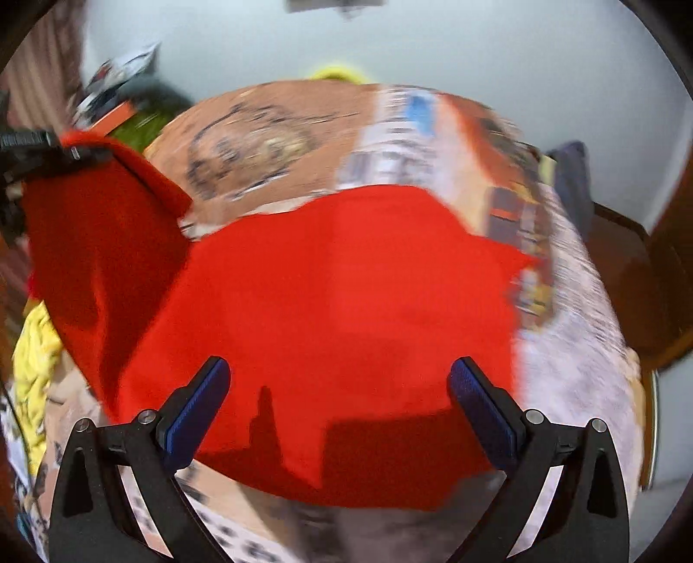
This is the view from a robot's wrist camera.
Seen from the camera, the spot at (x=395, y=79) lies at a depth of 88.6 centimeters.
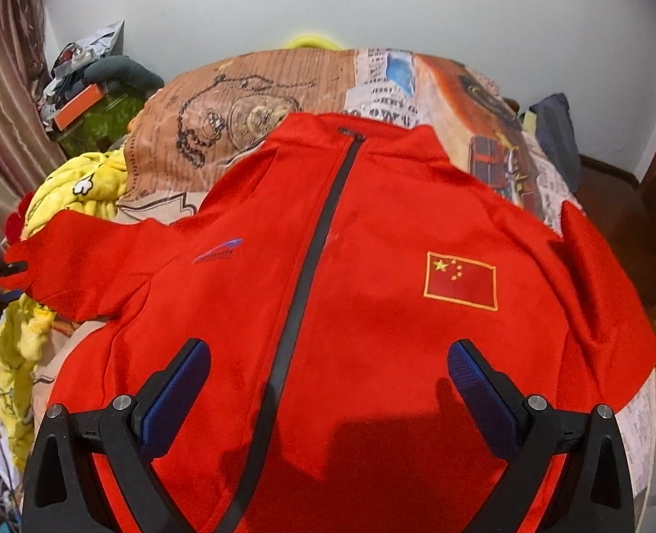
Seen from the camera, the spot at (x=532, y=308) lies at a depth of 16.6 centimeters.
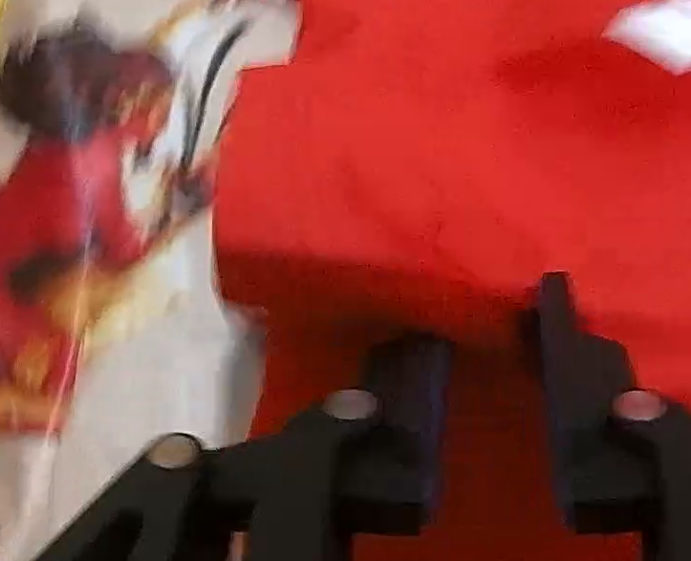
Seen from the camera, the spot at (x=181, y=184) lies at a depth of 21.9 centimeters.
